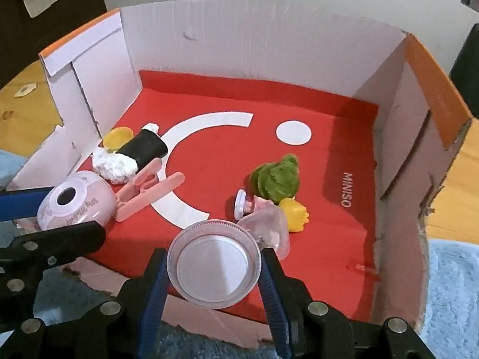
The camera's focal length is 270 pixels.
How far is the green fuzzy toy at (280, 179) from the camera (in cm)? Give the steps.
Real size ≈ 3.4 cm
Edge pixels: (253, 191), (298, 172)
Size in the image = sqrt((298 - 253)^2 + (191 - 172)^2) = 49 px
Distance from the camera = focal length * real size / size in the image = 270 * 3.4 / 49 = 18.7 cm
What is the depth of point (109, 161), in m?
0.207
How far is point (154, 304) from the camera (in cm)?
8.7
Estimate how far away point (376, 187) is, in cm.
18.9
